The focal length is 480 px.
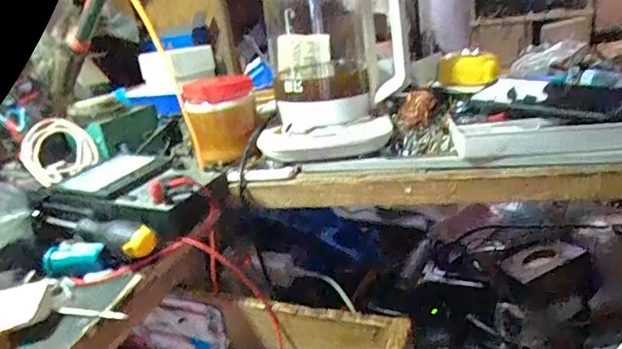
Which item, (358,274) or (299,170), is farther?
(358,274)

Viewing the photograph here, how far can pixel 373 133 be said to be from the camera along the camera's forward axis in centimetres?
56.8

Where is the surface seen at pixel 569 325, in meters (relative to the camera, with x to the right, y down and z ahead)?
(0.390, 0.228, 0.724)

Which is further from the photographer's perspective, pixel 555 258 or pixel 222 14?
pixel 222 14

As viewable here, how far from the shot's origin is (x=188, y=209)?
0.503m

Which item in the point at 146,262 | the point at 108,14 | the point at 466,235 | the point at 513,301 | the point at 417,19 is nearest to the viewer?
the point at 146,262

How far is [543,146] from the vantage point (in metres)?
0.492

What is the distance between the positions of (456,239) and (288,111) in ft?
1.462

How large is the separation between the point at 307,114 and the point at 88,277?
31.0cm

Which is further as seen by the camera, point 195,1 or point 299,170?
point 195,1

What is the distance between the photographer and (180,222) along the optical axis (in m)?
0.504

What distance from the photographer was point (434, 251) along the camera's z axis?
3.015ft

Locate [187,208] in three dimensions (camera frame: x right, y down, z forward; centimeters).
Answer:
(-12.9, 3.5, 50.2)

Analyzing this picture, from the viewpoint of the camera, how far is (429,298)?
80.7 cm

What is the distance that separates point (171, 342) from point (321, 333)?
0.562 ft

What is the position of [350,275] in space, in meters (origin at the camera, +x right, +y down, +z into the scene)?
(0.071, 0.183, 0.868)

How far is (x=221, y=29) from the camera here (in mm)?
1073

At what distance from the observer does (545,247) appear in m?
0.805

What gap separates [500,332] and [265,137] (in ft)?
1.574

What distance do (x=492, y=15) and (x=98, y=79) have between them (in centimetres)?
220.6

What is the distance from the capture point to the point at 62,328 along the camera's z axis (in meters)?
0.374

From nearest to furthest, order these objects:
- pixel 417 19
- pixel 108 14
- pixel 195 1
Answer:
pixel 108 14 → pixel 195 1 → pixel 417 19

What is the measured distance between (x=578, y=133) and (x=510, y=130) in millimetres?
63
